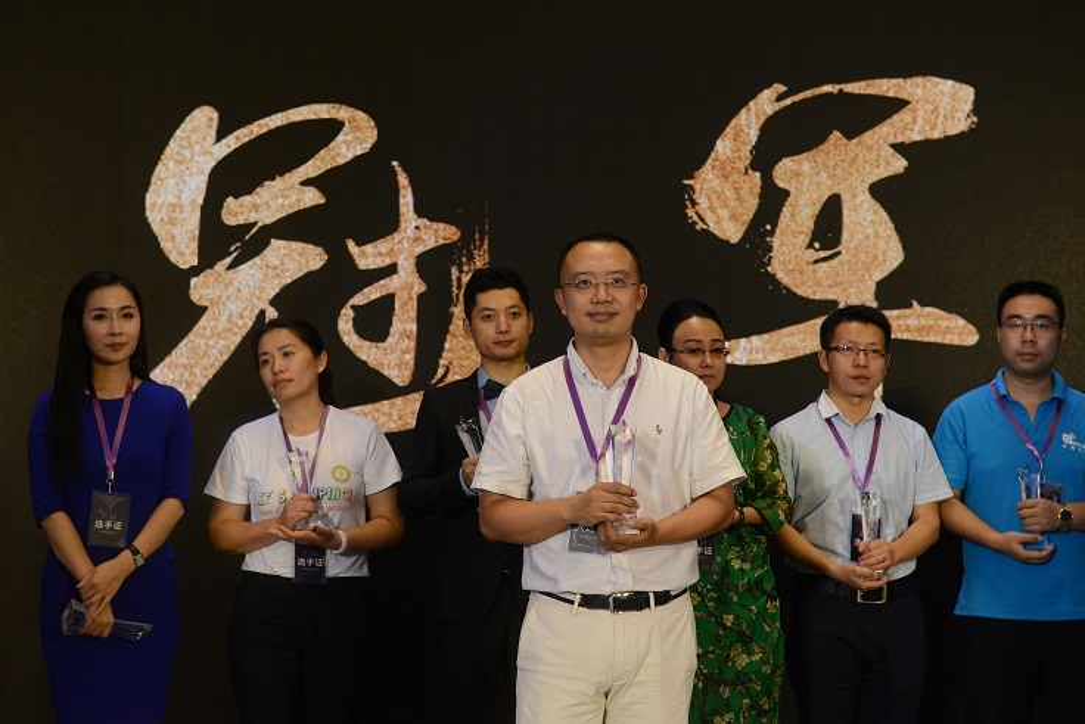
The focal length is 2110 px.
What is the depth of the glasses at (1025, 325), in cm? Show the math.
Edges: (999, 326), (1058, 326)
True size ~ 14.2 cm
Size in pixels = 1058 - 999 = 59 px
Distance from the camera = focal length * true size / size in pixels = 2110 * 14.2 / 59 = 507.8 cm
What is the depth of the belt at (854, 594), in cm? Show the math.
Edges: (793, 588), (919, 588)
True size ~ 31.0 cm
Size in pixels = 919 - 793 = 126 px
Distance from the camera = focal length * true size / size in pixels = 2110 * 31.0 / 126 = 519.1 cm
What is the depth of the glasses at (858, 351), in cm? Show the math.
Edges: (829, 349), (888, 355)
True size ~ 14.5 cm
Size in pixels = sqrt((888 - 829)**2 + (355 - 349)**2) = 59 px
Distance from the camera = focal length * true size / size in pixels = 2110 * 14.5 / 59 = 518.6 cm
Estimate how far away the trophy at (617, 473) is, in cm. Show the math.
Edges: (615, 424), (619, 532)
True size ~ 20.9 cm
Size in pixels = sqrt((619 - 615)**2 + (532 - 424)**2) = 108 px
Distance from the camera = focal length * true size / size in pixels = 2110 * 20.9 / 108 = 408.3 cm
